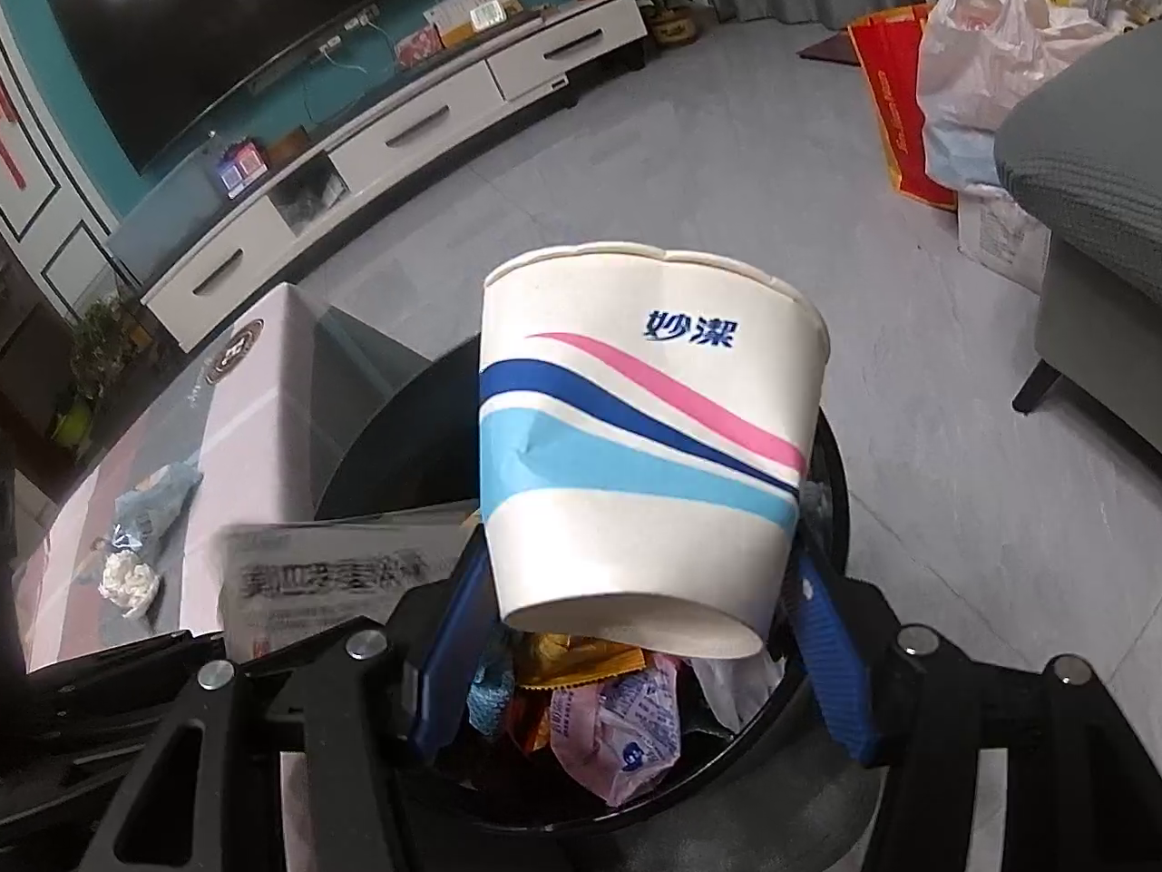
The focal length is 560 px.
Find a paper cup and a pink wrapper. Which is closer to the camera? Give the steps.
Paper cup: pixel (646, 386), depth ≈ 10.8 cm
Pink wrapper: pixel (610, 733), depth ≈ 22.4 cm
Compare the depths: 10.8 < 22.4
Closer to the camera: paper cup
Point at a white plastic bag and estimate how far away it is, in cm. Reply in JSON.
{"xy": [994, 42], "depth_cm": 46.4}
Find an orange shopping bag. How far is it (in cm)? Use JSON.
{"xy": [888, 37], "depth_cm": 69.9}
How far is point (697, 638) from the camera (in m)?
0.10
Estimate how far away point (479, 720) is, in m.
0.22
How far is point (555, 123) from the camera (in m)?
1.73
